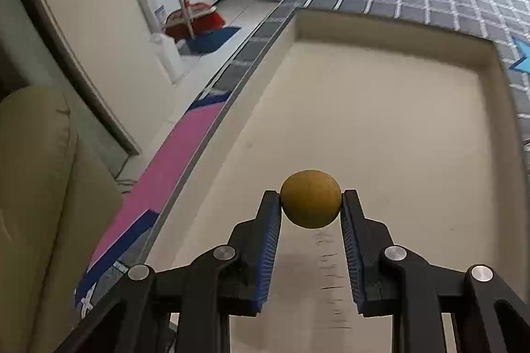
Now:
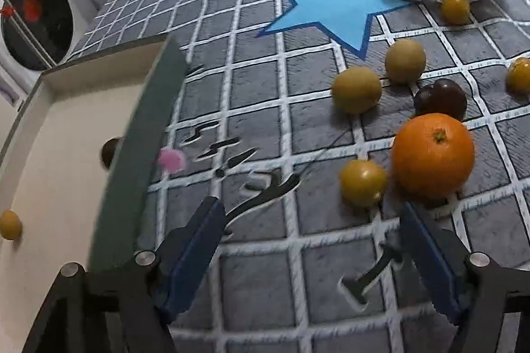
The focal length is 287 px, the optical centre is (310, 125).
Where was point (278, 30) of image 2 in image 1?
[522, 71]
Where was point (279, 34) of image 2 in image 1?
[524, 74]
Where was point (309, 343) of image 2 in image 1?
out of view
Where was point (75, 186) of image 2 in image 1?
[365, 112]
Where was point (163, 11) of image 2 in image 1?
[413, 6]
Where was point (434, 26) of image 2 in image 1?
out of view
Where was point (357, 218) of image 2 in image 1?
out of view
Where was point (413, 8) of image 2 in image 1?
out of view
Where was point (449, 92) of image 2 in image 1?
out of view
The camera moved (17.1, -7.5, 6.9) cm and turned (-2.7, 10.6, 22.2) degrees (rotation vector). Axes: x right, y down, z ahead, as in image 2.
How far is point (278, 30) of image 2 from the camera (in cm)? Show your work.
In image 1: (522, 71)
Lens distortion: too large to triangulate
Depth ≈ 21.4 cm
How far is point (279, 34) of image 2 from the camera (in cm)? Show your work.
In image 1: (524, 74)
Lens distortion: too large to triangulate
Depth ≈ 21.1 cm
